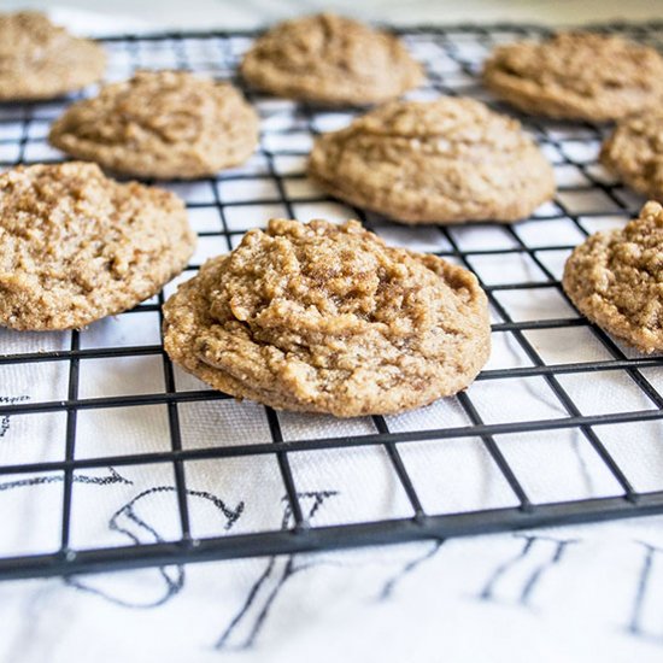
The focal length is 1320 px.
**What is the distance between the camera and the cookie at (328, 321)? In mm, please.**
270

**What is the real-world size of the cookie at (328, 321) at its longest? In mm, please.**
68

